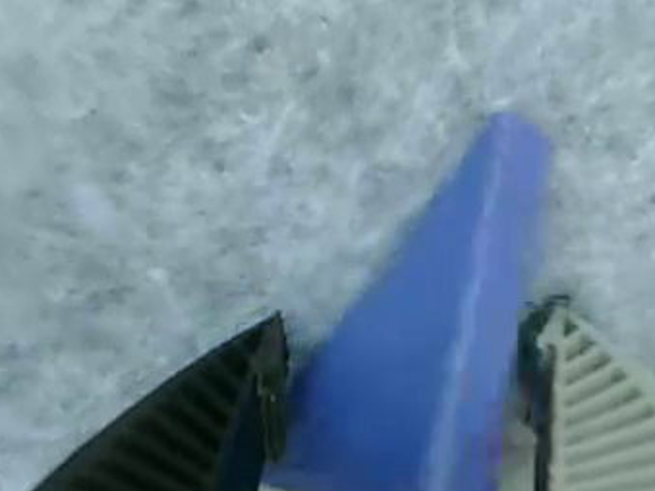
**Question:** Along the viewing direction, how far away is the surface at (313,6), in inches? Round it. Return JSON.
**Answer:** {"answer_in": 4}

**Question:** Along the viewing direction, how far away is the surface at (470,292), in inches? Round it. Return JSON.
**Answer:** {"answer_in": 4}

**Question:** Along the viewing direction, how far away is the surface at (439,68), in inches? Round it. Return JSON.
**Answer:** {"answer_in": 4}

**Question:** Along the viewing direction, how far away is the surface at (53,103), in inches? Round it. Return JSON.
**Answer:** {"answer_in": 4}

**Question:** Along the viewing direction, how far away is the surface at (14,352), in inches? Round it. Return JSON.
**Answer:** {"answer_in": 5}

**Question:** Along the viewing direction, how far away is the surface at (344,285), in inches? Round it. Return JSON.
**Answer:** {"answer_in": 5}

